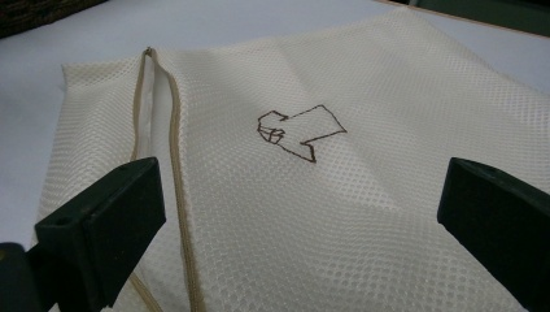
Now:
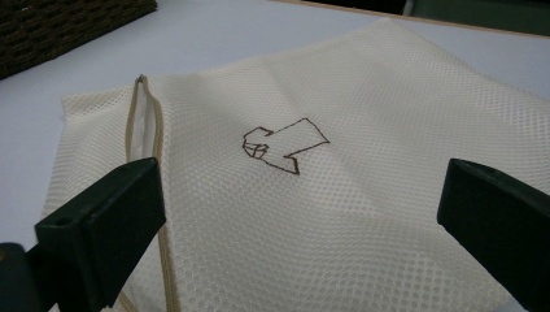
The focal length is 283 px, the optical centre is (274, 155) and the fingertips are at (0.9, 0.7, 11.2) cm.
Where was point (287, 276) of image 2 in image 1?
[307, 266]
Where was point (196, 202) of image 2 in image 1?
[215, 185]
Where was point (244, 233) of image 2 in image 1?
[263, 220]
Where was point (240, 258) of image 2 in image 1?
[261, 245]
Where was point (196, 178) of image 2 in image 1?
[213, 159]
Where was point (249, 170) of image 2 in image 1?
[266, 155]
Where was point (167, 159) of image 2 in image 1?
[185, 137]
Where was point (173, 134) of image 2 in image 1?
[190, 112]
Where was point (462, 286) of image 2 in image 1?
[486, 286]
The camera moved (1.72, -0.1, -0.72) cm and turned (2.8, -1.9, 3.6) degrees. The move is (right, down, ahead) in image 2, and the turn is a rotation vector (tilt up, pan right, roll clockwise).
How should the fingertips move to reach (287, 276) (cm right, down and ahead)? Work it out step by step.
In image 1: (307, 266)
Lens distortion: small
Without the rotation = (307, 266) rotated by (-2.8, 1.9, -3.6) degrees = (325, 280)
Shift in x = 325 - 287 = 38 px
Pixels from centre = 325 - 274 = 51 px
Depth = (focal length * move right - pixels from centre * move ahead) / shift = (283 * 1.72 - 51 * (-0.72)) / 38 = (486.76 - (-36.72)) / 38 = 523.48 / 38 = 13.8 cm
Right of the camera = (x - centre x) * depth / focal length = (287 - 274) * 13.8 / 283 = 0.6 cm
Down from the camera = (y - centre y) * depth / focal length = (276 - 155) * 13.8 / 283 = 5.9 cm
From the fingertips = (right, down, depth) - fingertips = (0.6, 5.9, 13.8) - (0.9, 0.7, 11.2) = (-0.3, 5.2, 2.6) cm
Between the fingers? no
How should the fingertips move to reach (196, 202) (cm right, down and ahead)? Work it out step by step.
In image 1: (215, 185)
Lens distortion: small
Without the rotation = (215, 185) rotated by (-2.8, 1.9, -3.6) degrees = (227, 202)
Shift in x = 227 - 196 = 31 px
Pixels from centre = 227 - 274 = -47 px
Depth = (focal length * move right - pixels from centre * move ahead) / shift = (283 * 1.72 - (-47) * (-0.72)) / 31 = (486.76 - 33.84) / 31 = 452.92 / 31 = 14.6 cm
Right of the camera = (x - centre x) * depth / focal length = (196 - 274) * 14.6 / 283 = -4.0 cm
Down from the camera = (y - centre y) * depth / focal length = (202 - 155) * 14.6 / 283 = 2.4 cm
From the fingertips = (right, down, depth) - fingertips = (-4.0, 2.4, 14.6) - (0.9, 0.7, 11.2) = (-4.9, 1.7, 3.4) cm
Between the fingers? no
